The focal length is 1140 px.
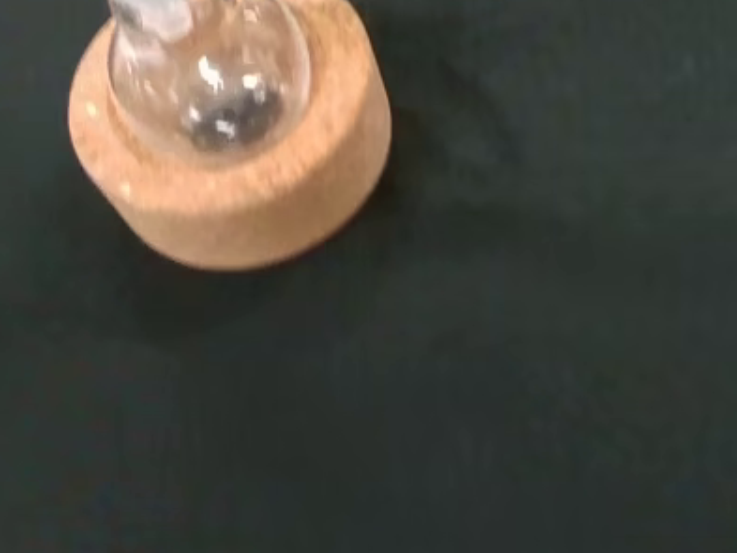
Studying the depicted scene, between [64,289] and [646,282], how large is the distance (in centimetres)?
14.9

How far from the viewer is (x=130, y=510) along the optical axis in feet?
0.898

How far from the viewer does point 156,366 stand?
289mm

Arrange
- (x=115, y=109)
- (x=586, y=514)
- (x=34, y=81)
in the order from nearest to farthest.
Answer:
(x=586, y=514) < (x=115, y=109) < (x=34, y=81)

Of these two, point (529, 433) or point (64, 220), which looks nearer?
point (529, 433)

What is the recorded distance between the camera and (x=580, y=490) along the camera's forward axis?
0.256m

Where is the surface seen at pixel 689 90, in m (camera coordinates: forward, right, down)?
(0.295, 0.083, -0.048)

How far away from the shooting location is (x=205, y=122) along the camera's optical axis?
0.261 m

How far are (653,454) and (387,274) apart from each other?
7.8 centimetres

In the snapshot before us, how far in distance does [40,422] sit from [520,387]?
11.8 centimetres

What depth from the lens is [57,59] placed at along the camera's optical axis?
339mm

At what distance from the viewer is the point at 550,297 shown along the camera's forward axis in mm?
277

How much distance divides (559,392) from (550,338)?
1.4cm

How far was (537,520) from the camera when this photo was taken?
0.836 ft

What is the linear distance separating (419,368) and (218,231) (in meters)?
0.059

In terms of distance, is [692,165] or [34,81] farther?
[34,81]

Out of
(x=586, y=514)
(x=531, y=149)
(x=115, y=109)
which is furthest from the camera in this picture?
(x=531, y=149)

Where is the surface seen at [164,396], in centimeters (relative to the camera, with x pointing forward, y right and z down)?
(28.5, -5.0, 2.9)

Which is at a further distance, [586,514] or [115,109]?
[115,109]

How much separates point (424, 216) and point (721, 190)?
0.074m

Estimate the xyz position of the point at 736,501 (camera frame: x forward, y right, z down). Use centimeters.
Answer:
(24.9, 7.9, 4.8)

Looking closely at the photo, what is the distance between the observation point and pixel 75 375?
0.958ft

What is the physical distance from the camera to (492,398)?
26.9cm
